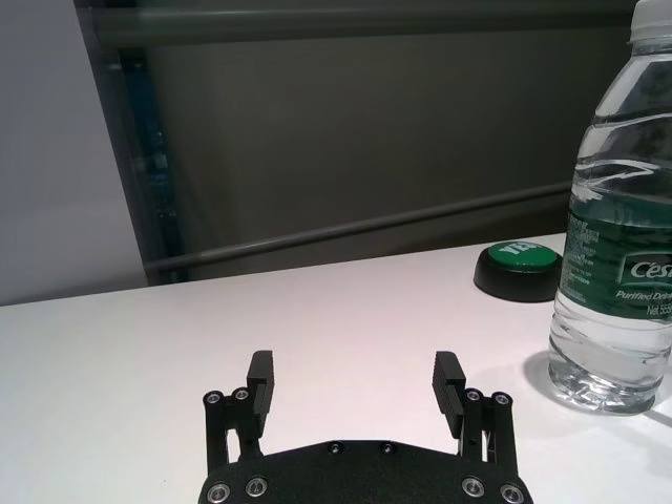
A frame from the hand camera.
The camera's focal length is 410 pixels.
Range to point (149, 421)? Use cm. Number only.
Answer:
28.8
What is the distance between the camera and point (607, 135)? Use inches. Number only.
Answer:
8.2
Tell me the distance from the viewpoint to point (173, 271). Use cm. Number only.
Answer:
69.4
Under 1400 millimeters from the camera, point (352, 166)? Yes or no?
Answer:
yes
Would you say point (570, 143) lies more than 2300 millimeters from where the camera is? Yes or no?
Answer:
no
